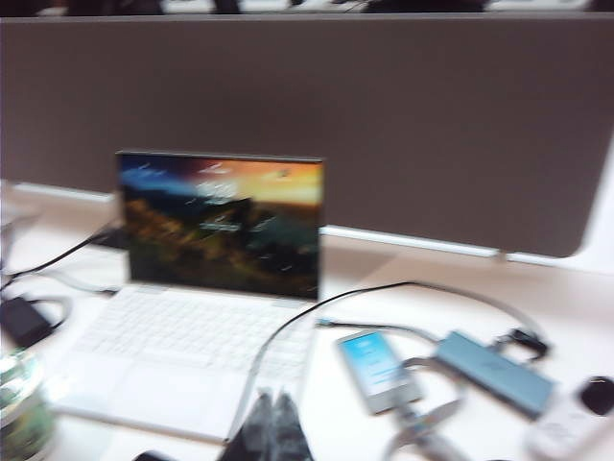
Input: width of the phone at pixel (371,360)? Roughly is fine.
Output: 6 cm
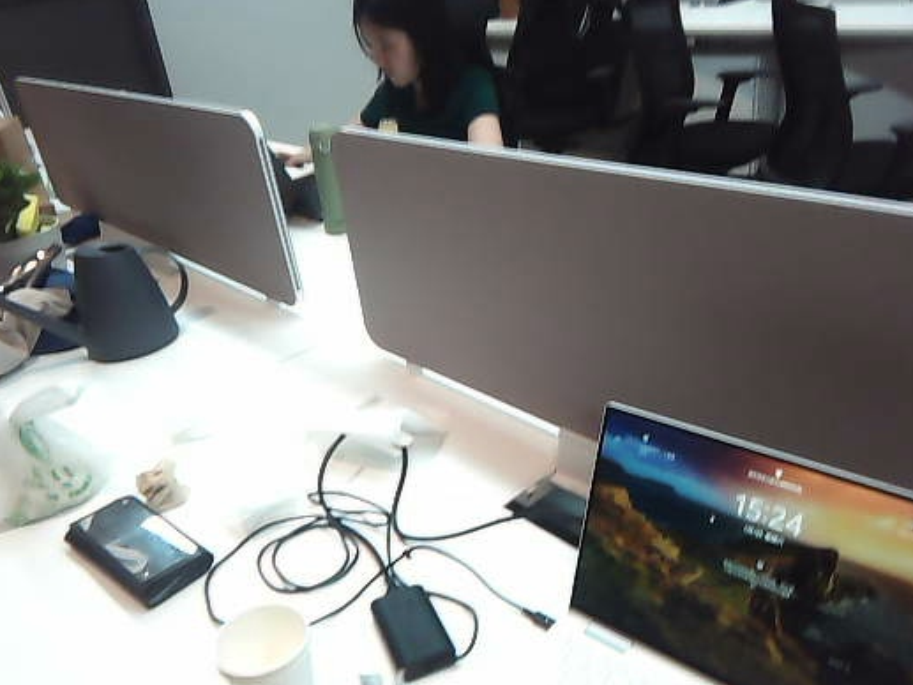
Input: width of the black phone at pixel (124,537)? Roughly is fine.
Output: 8 cm
